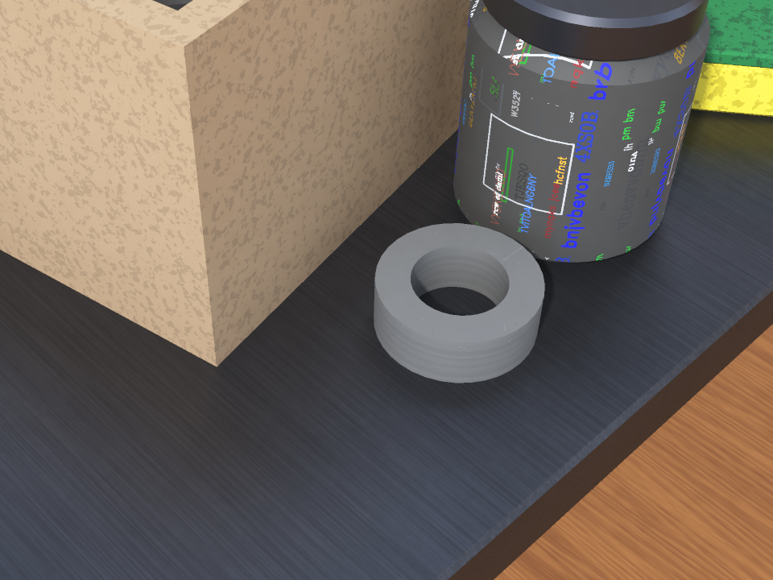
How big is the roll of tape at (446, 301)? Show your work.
True size ≈ 5.3 cm
Opposite edges: (374, 296), (541, 309)
Size in the image = √((541 − 374)² + (309 − 296)²) = 168 px
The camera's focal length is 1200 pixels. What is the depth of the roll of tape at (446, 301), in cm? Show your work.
Distance from the camera = focal length × true size ÷ size in the image = 1200 × 5.3 ÷ 168 = 37.9 cm
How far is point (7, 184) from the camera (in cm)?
38.8
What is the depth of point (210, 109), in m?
0.320
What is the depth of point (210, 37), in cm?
30.6
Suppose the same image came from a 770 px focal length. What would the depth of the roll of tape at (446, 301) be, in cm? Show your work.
Distance from the camera = focal length × true size ÷ size in the image = 770 × 5.3 ÷ 168 = 24.3 cm
